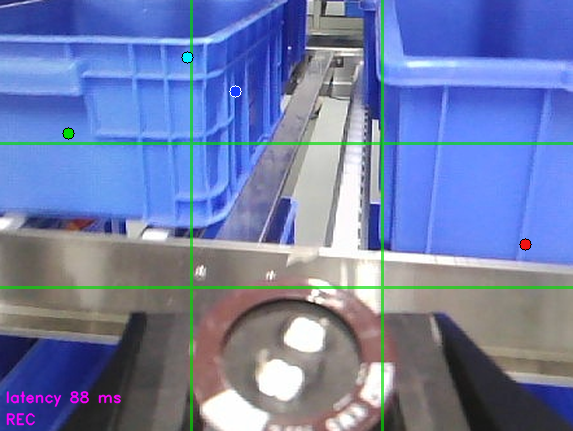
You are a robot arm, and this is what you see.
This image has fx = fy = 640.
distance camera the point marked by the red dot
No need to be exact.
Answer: Relative to the camera, the point marked by the red dot sits at a depth of 19in.
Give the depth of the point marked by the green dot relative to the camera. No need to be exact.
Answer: Seen from the camera, the point marked by the green dot lies at a depth of 21in.
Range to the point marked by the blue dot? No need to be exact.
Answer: The point marked by the blue dot sits 22in from the camera.
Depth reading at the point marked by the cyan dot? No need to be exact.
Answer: The point marked by the cyan dot lies at roughly 19in from the camera.
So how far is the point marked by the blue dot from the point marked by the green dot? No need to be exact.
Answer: Going straight from the point marked by the blue dot to the point marked by the green dot covers 6in.
